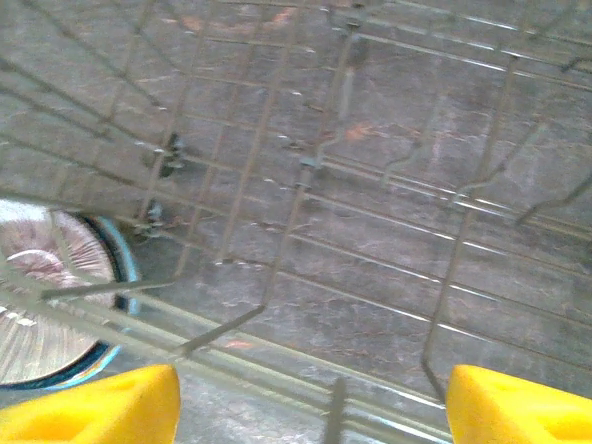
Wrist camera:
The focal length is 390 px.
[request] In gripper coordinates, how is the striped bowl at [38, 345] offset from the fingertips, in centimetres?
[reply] left: 17.1 cm, down: 9.4 cm, forward: 11.9 cm
